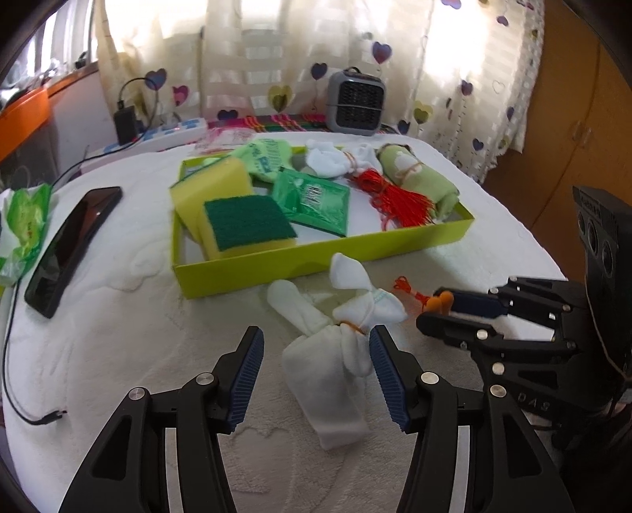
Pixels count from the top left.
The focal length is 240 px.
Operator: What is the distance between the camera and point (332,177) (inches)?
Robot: Approximately 9.6 inches.
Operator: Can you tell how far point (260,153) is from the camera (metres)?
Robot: Approximately 0.213 metres.
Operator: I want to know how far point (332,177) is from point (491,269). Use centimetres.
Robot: Approximately 20.6 centimetres.
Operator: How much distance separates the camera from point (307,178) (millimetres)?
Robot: Approximately 234 millimetres.
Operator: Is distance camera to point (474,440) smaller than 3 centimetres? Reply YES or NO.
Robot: NO.
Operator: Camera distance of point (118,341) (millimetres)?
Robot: Approximately 120 millimetres.
